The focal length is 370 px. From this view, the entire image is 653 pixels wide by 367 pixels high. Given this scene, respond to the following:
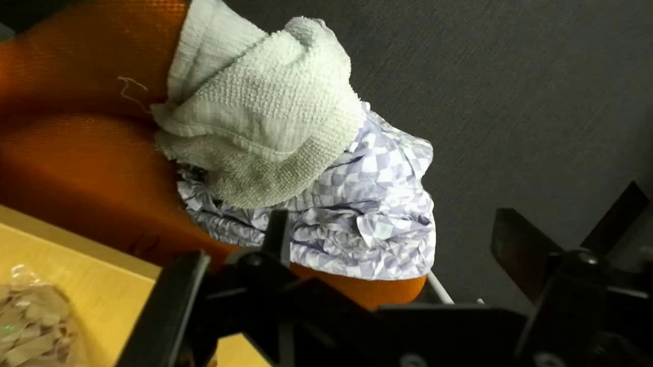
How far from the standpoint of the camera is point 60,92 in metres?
0.384

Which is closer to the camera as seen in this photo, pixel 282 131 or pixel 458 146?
pixel 282 131

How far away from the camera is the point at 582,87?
1.420 m

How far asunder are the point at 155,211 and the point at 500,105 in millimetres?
1189

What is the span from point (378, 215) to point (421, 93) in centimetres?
95.2

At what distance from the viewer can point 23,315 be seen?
31.1 cm

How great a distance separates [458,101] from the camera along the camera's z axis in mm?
1270

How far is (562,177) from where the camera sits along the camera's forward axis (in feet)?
5.094

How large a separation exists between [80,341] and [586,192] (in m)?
1.870

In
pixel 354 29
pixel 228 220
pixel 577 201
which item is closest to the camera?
pixel 228 220

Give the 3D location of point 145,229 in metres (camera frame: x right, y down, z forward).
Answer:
(-0.306, 0.074, 0.627)

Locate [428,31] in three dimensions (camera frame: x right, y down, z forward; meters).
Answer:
(0.310, -0.472, 1.152)

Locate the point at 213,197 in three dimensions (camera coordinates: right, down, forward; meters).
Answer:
(-0.156, 0.016, 0.509)

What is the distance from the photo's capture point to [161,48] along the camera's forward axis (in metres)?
0.299

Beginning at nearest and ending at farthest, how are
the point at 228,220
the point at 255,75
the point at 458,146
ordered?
the point at 255,75 → the point at 228,220 → the point at 458,146

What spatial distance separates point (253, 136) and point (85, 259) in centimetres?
19.4

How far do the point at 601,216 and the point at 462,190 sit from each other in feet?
2.700

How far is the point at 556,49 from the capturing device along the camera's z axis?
4.345 ft

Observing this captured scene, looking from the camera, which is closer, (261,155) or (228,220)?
(261,155)

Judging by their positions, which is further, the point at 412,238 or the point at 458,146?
the point at 458,146

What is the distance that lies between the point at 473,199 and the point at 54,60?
1.378 meters

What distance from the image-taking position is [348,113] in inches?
13.09

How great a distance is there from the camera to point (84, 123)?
1.762 feet
